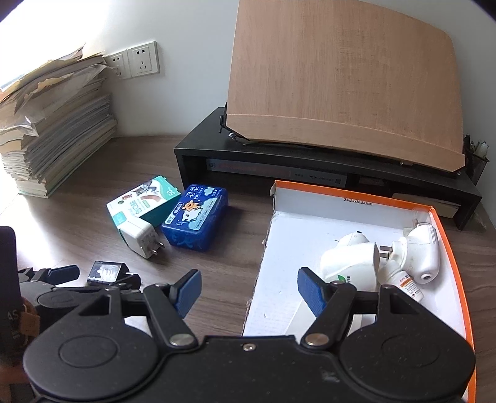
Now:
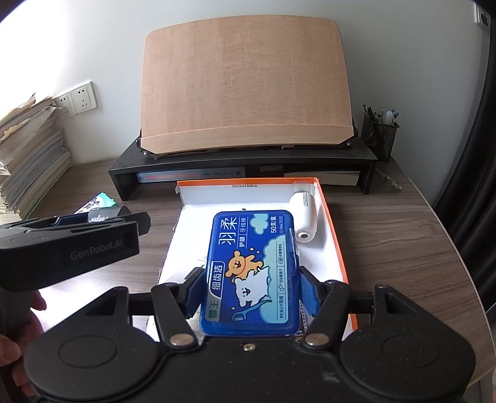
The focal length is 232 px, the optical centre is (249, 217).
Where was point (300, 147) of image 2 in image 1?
[417, 166]
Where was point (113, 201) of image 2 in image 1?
[177, 191]
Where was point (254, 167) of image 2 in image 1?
[357, 178]
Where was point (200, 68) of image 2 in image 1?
[313, 45]
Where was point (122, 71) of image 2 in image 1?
[198, 34]
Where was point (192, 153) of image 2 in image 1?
[295, 147]
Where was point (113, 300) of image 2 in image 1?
on the gripper
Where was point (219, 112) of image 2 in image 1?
[334, 104]
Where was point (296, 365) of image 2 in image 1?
on the gripper
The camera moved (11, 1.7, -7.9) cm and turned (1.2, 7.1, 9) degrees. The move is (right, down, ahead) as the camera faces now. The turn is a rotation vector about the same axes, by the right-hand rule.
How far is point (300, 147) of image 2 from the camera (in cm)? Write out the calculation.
Match in image 1: (417, 166)
Lens distortion: too large to triangulate
Depth by eye ≈ 37.5 cm
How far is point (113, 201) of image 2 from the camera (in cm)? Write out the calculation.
Match in image 1: (177, 191)
Lens distortion: too large to triangulate
Depth by eye ≈ 37.6 cm
